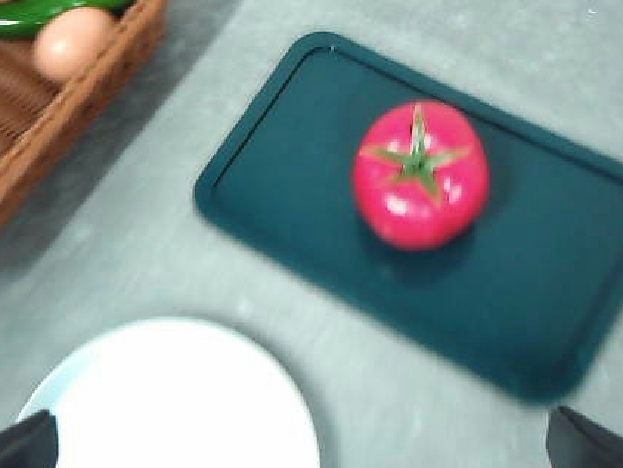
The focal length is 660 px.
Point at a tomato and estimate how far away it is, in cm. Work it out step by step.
Location: (420, 167)
Opposite edges: (381, 118), (458, 233)
Size in pixels = sqrt((458 - 381)**2 + (233 - 118)**2) = 138 px
Real size ~ 7.8 cm
Depth = focal length * real size / size in pixels = 660 * 7.8 / 138 = 37.3 cm
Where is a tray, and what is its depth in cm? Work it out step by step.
Location: (518, 300)
Opposite edges: (252, 106), (619, 305)
Size in pixels = sqrt((619 - 252)**2 + (305 - 106)**2) = 417 px
Real size ~ 26.3 cm
Depth = focal length * real size / size in pixels = 660 * 26.3 / 417 = 41.6 cm
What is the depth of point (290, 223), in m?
0.427
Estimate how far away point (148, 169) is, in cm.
45.6
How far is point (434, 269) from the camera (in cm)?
40.7
